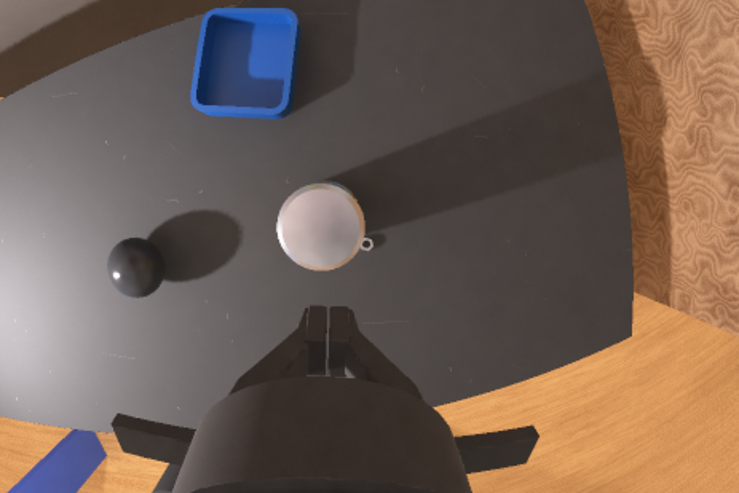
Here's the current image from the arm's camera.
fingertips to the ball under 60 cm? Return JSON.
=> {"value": true}
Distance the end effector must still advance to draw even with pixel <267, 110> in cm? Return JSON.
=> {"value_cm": 22.7}
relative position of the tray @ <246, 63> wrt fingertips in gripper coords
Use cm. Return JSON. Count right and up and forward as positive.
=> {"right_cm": -9.3, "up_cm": 14.6, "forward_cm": 26.7}
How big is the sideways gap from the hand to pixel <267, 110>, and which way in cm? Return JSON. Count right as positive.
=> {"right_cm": -6.3}
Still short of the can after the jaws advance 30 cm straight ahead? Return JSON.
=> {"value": false}
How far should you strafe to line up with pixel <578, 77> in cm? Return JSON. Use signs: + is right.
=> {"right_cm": 30.0}
